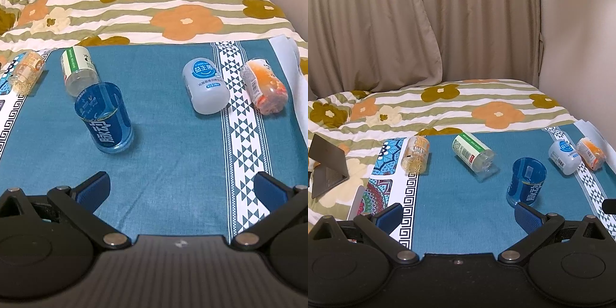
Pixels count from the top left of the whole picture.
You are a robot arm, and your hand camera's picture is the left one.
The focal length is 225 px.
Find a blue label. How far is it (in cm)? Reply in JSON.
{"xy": [204, 69], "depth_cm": 33.8}
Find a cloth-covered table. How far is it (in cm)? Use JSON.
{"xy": [307, 104], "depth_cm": 31.2}
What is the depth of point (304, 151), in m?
0.312
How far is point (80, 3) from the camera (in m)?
0.982
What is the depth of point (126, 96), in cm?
38.7
